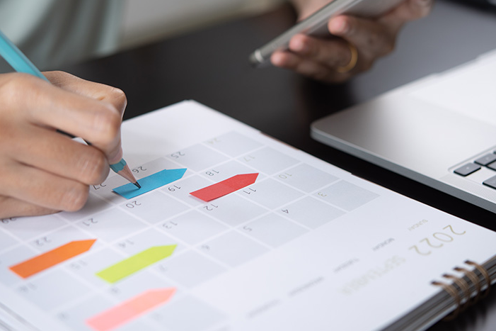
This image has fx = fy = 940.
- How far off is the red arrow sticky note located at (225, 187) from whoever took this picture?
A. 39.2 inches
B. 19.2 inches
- B.
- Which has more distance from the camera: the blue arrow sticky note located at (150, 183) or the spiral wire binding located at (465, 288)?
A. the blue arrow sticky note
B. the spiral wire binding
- A.
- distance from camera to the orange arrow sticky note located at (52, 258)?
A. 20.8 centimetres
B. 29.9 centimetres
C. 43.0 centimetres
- C.
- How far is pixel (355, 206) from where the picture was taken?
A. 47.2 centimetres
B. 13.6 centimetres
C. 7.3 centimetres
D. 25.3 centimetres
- A.
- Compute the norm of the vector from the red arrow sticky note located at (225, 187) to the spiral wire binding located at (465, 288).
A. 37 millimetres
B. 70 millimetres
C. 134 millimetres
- C.
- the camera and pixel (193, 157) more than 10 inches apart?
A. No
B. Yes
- B.
